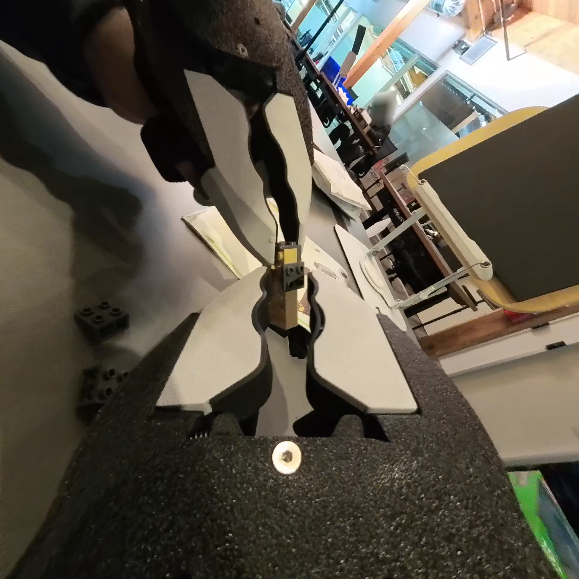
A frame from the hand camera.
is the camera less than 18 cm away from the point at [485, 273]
Nope

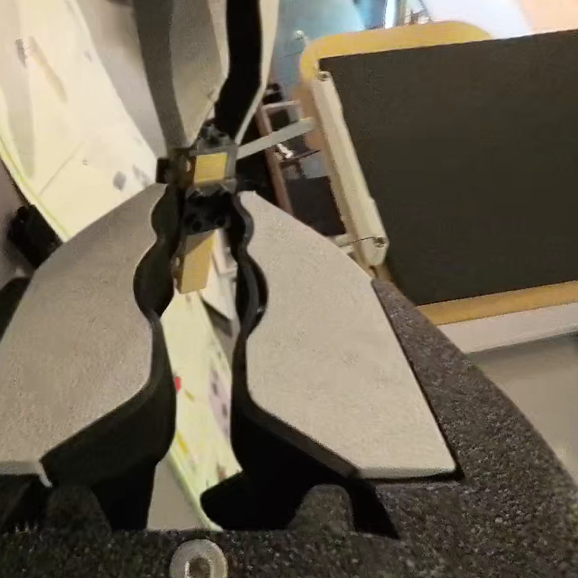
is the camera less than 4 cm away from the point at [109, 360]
Nope

